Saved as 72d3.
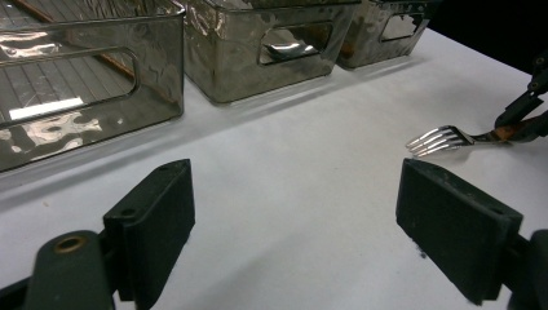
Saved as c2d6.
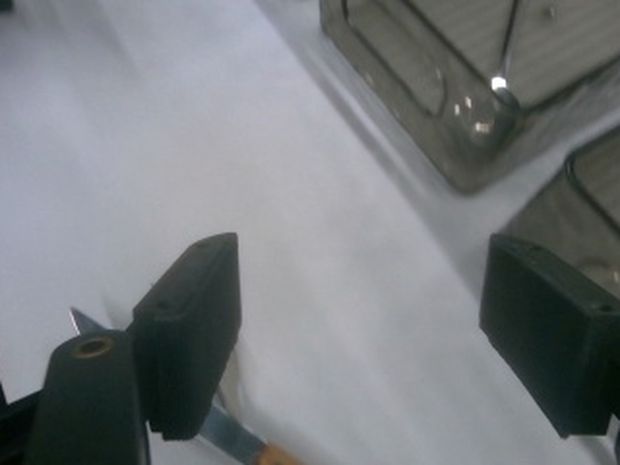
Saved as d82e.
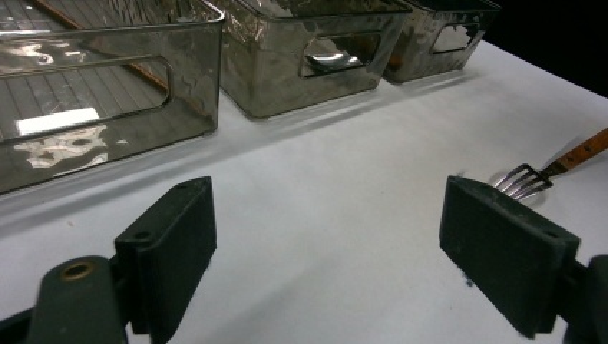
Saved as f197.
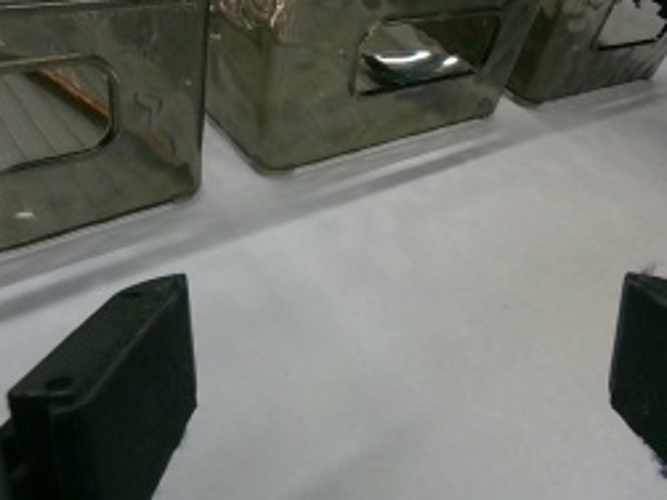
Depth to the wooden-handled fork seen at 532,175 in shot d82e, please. 0.25m
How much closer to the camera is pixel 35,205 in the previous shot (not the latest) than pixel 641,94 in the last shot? 0.23m
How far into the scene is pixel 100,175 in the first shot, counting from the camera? 0.16m
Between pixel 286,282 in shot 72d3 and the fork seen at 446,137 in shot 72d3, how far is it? 0.20m
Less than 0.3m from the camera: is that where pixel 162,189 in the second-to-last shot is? Yes
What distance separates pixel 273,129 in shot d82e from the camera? 0.23m
